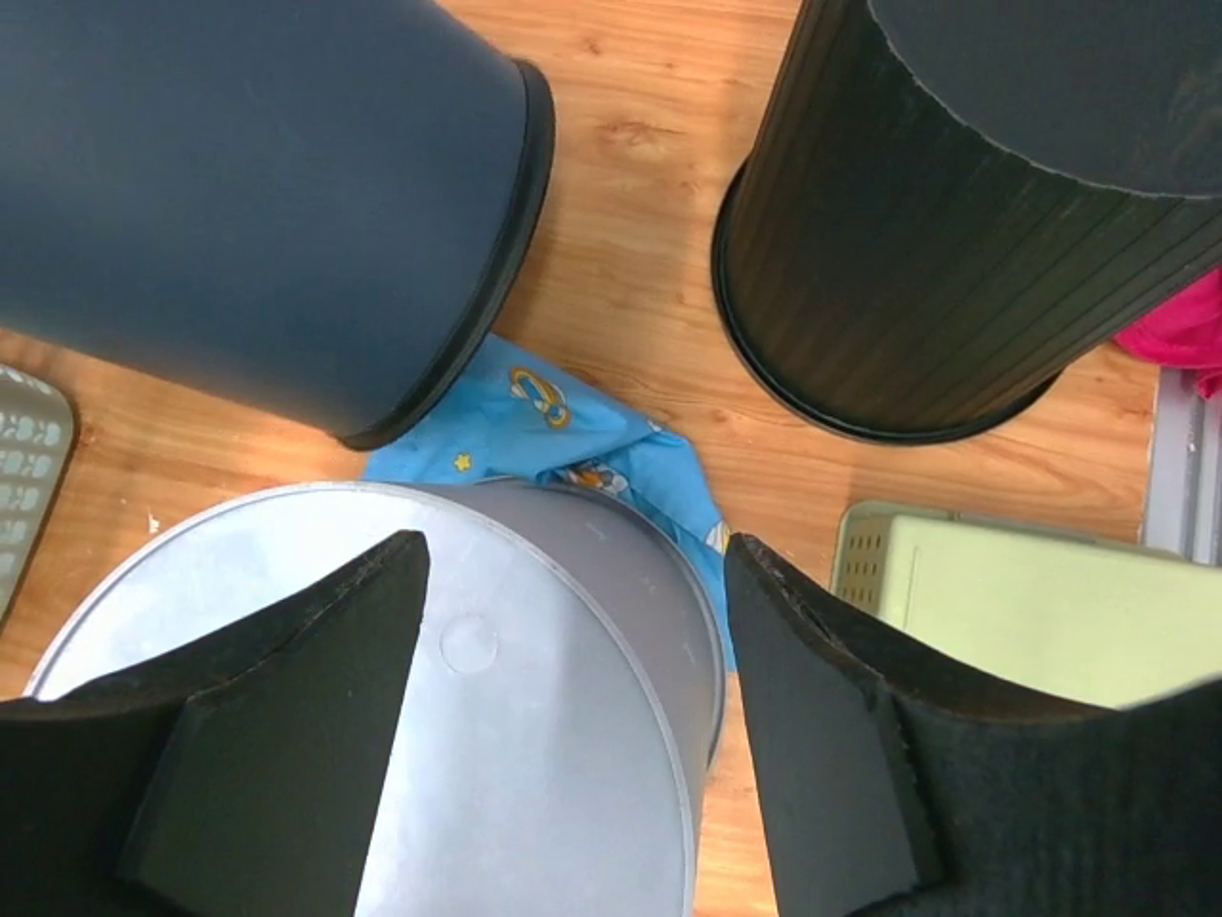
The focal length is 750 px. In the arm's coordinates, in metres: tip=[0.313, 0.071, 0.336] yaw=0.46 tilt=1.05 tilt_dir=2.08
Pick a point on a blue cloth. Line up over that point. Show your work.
Blue cloth: at (516, 419)
Going straight down, the gripper lands at: (604, 563)
Error right in the picture ≈ -0.073 m
Error up in the picture ≈ 0.095 m
Picture right, in the arm's axes = (cos(yaw), sin(yaw)) = (cos(0.46), sin(0.46)) = (0.896, 0.444)
Picture up, in the arm's axes = (-sin(yaw), cos(yaw)) = (-0.444, 0.896)
Move = error right × picture right + error up × picture up = -0.073 × (0.896, 0.444) + 0.095 × (-0.444, 0.896) = (-0.108, 0.053) m
Target = tip + move = (0.313, 0.071) + (-0.108, 0.053) = (0.205, 0.124) m
Length of the move = √((-0.108)² + 0.053²) = 0.120 m
Lined up before the move (within 0.02 m)? 0.120 ≥ 0.02, so no
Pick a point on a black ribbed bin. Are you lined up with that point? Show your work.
Black ribbed bin: at (978, 182)
Going straight down, the gripper lands at: (604, 563)
Error right in the picture ≈ 0.113 m
Error up in the picture ≈ 0.114 m
Picture right, in the arm's axes = (cos(yaw), sin(yaw)) = (cos(0.46), sin(0.46)) = (0.896, 0.444)
Picture up, in the arm's axes = (-sin(yaw), cos(yaw)) = (-0.444, 0.896)
Move = error right × picture right + error up × picture up = 0.113 × (0.896, 0.444) + 0.114 × (-0.444, 0.896) = (0.051, 0.152) m
Target = tip + move = (0.313, 0.071) + (0.051, 0.152) = (0.364, 0.223) m
Length of the move = √(0.051² + 0.152²) = 0.160 m
Lined up (within 0.02 m)? 0.160 ≥ 0.02, so no
